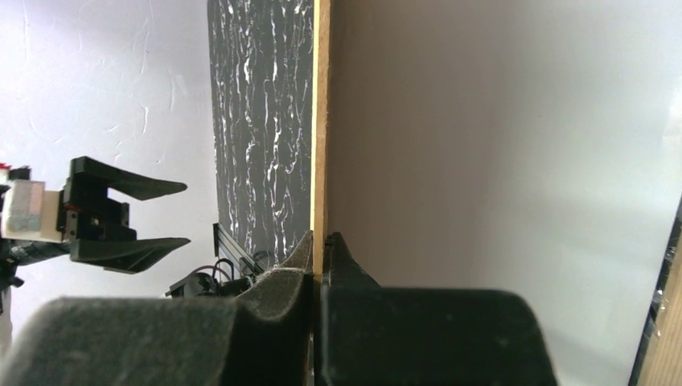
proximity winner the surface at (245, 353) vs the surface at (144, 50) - The surface at (245, 353)
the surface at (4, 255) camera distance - 16 inches
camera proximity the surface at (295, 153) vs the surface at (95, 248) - The surface at (95, 248)
